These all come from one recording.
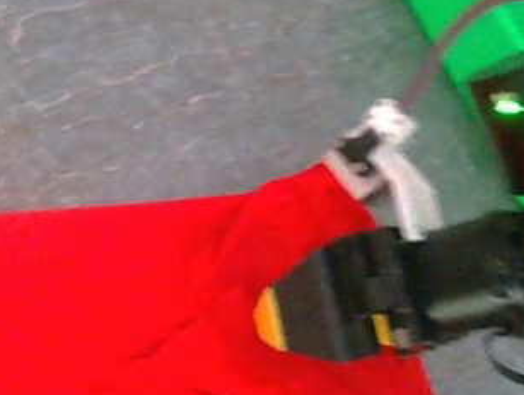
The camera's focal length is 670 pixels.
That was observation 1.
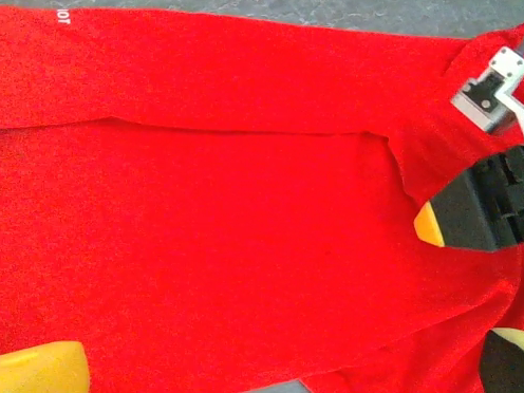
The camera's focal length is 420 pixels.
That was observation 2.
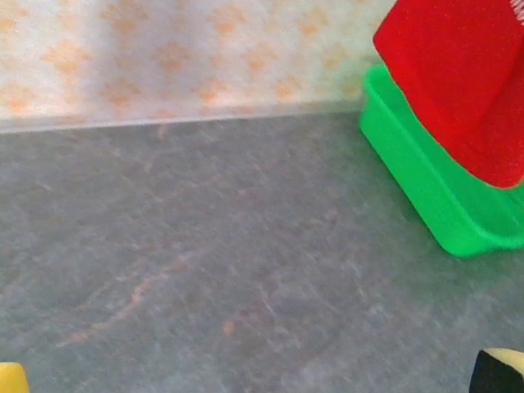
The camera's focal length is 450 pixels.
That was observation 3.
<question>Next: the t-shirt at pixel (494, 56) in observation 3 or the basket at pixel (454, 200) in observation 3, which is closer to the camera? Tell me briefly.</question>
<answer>the t-shirt</answer>
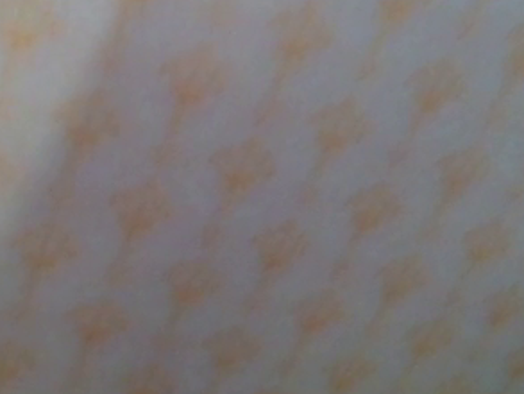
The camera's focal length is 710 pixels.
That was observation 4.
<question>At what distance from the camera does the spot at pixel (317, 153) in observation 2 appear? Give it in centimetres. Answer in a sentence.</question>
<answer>I'd say 36.0 cm.</answer>
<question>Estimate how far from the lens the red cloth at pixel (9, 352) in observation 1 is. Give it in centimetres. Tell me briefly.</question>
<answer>Close to 35.9 cm.</answer>
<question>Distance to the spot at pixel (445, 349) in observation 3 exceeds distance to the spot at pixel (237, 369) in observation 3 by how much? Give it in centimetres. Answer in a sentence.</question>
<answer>I'd say 9.7 cm.</answer>
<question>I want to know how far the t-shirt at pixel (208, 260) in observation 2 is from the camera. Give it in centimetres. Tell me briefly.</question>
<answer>31.8 cm.</answer>
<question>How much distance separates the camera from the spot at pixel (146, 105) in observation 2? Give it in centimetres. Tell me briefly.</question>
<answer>Around 34.3 cm.</answer>
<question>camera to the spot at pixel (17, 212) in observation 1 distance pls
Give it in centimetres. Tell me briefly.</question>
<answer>Close to 40.1 cm.</answer>
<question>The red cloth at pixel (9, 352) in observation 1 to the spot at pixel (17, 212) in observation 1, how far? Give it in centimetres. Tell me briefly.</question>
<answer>Looks like 8.8 cm.</answer>
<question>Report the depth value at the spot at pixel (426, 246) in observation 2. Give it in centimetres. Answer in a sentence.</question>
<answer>It's about 35.0 cm away.</answer>
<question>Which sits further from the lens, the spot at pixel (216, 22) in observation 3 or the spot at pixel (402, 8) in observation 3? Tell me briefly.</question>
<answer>The spot at pixel (216, 22) in observation 3, I'd say.</answer>
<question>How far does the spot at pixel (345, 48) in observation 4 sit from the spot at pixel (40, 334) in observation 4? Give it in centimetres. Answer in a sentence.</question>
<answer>I'd say 36.9 cm.</answer>
